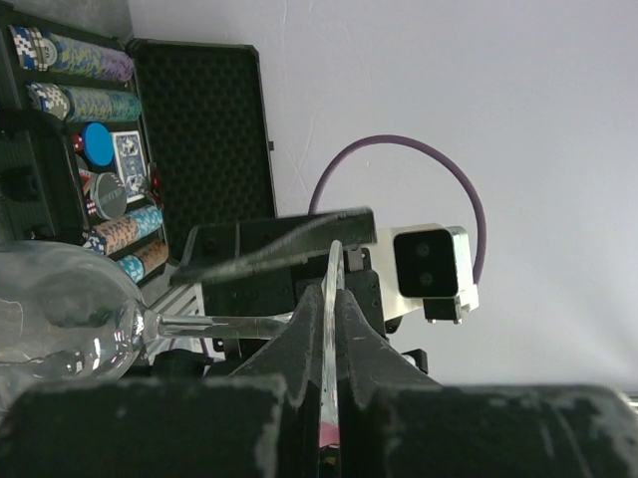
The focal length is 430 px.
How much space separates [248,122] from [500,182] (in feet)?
1.457

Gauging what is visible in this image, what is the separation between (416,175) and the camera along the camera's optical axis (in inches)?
29.70

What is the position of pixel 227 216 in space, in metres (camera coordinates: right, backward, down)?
(-0.153, -0.735, -0.038)

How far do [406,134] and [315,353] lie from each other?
696 millimetres

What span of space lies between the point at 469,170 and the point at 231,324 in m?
0.612

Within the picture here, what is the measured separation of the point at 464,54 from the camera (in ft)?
2.254

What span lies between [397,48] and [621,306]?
615mm

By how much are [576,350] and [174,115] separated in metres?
0.827

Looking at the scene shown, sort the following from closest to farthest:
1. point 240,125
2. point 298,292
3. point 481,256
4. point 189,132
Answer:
point 298,292 < point 189,132 < point 240,125 < point 481,256

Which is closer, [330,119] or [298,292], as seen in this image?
[298,292]

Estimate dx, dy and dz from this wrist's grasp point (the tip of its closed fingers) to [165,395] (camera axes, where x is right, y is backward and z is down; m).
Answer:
(-0.017, 0.116, -0.007)

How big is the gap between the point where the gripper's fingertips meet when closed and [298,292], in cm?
9.8

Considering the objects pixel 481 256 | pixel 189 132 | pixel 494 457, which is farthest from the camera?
pixel 481 256

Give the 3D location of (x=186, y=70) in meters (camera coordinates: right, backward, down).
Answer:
(-0.198, -0.656, -0.254)

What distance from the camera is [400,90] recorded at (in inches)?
28.29

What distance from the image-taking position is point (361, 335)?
0.097m

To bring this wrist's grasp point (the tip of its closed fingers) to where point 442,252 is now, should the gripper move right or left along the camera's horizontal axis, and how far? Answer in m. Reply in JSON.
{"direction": "right", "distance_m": 0.069}

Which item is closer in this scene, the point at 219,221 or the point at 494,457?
the point at 494,457

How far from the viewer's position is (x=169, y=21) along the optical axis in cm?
73.3

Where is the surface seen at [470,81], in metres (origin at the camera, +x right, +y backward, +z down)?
(0.249, -0.697, -0.260)

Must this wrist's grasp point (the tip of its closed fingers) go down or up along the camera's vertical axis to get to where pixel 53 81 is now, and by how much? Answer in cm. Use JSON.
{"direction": "up", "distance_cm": 18.3}

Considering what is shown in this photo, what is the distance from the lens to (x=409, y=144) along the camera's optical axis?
2.429ft

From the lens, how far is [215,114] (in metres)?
0.693

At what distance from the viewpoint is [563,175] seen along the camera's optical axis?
71.4cm

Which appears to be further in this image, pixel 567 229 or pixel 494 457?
pixel 567 229

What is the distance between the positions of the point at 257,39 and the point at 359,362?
74.9 centimetres

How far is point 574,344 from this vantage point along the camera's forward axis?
795 mm
